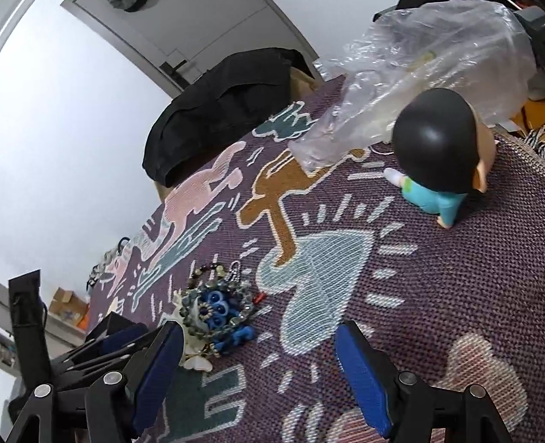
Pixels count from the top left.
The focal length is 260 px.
**Question:** If I'm looking through this camera, how far away is point [424, 325]? No need to be exact.
**Answer:** around 5 in

**Question:** Please report the distance between the lens and point [238, 431]. No need to be exact.
**Answer:** around 6 in

**Question:** Straight-line distance, point [391, 80] to point [238, 431]? No need to be exact.
**Answer:** around 11 in

**Question:** In terms of depth, which comes first from the camera: point [449, 261] or point [334, 301]?
**Answer:** point [449, 261]

**Question:** From the camera's point of view, is point [464, 350] or point [391, 80] farther away?
**Answer:** point [391, 80]

**Question:** How much is the distance from point [137, 200] to point [464, 350]? No need to be exact.
**Answer:** around 79 in

**Question:** Now find how far point [449, 261] is from point [424, 325]. No need to be exact.
**Answer:** around 2 in

**Question:** Give me the depth of point [137, 200]. No need to be exact.
**Answer:** around 69 in

